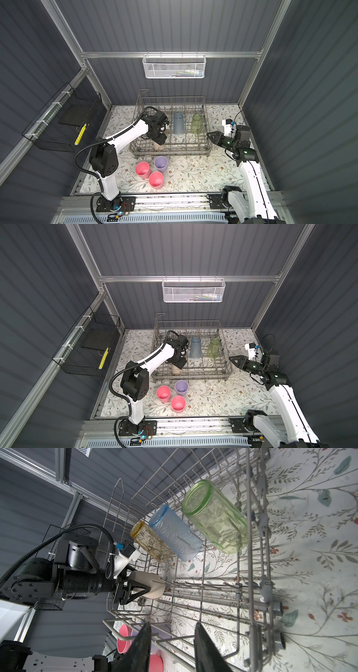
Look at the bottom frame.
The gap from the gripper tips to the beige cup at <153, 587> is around 11.5 in.
